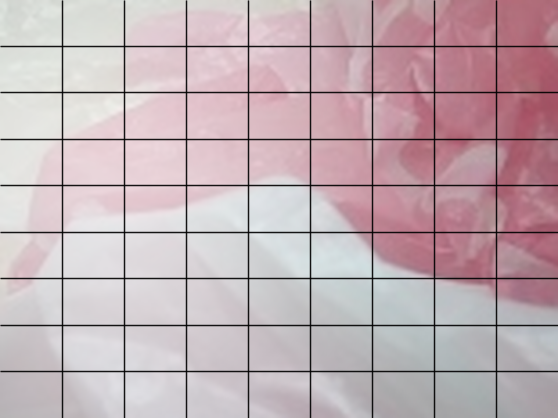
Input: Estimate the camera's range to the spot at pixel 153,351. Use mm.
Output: 72
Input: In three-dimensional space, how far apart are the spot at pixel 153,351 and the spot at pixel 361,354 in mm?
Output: 19
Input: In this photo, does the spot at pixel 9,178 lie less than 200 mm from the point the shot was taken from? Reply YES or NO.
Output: YES
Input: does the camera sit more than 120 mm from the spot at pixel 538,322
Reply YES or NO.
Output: NO
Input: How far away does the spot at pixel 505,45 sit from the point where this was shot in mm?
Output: 114
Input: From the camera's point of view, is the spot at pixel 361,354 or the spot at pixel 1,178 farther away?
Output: spot at pixel 1,178
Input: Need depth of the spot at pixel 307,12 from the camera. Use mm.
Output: 146
